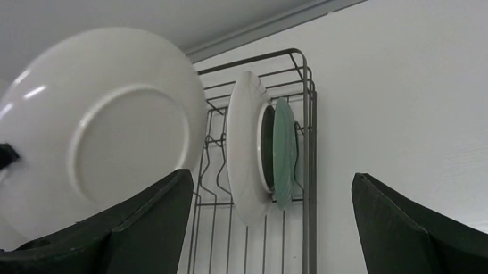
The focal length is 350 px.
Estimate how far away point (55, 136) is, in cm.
24.0
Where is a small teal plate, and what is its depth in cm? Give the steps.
Pixel: (284, 151)
Edges: (285, 100), (285, 206)
Apparent size = 206 - 100 = 106 px
Real size ~ 13.6 cm
Depth = focal length * real size / apparent size = 350 * 13.6 / 106 = 44.9 cm
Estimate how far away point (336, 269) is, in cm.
46.2
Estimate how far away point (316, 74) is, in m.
0.59
